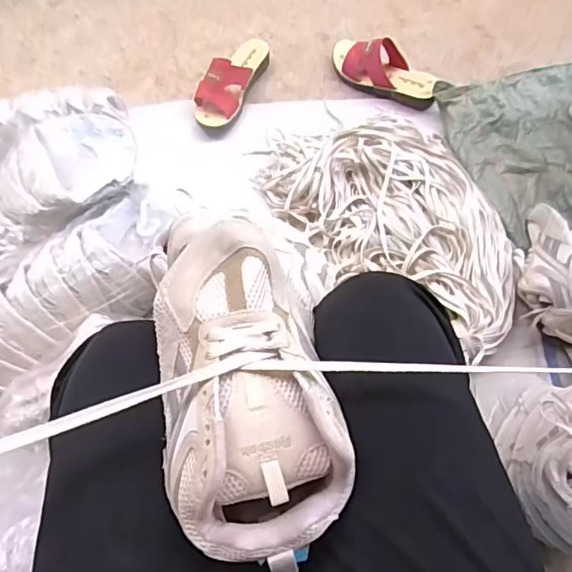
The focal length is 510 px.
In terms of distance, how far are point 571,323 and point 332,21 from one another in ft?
2.61

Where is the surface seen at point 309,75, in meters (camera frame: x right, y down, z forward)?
(0.050, -0.435, 1.066)

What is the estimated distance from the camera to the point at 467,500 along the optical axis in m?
0.33

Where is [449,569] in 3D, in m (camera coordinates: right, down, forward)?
(0.098, 0.170, 0.308)

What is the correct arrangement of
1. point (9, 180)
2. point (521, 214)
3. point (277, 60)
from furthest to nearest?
1. point (277, 60)
2. point (521, 214)
3. point (9, 180)

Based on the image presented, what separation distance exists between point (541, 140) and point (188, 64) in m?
0.73

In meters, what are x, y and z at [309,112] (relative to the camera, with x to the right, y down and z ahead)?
(0.048, -0.346, 1.026)

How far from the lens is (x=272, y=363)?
33.2 cm

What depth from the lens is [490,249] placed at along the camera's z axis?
2.669ft

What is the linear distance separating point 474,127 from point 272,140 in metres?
0.38

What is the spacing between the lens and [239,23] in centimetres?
114.0

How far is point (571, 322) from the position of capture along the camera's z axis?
756mm

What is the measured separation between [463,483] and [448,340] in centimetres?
11.1

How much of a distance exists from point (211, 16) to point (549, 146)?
2.516ft

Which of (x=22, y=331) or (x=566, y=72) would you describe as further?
(x=566, y=72)

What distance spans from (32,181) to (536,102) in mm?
922

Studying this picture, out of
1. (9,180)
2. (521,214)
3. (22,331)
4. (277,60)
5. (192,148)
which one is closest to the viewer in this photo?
(22,331)

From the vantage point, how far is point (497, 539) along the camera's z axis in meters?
0.33

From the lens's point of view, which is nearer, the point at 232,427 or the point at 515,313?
the point at 232,427

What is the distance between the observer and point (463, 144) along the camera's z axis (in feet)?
3.09

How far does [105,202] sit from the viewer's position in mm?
812

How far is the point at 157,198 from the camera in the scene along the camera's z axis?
853 mm

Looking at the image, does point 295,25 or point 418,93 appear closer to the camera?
point 418,93
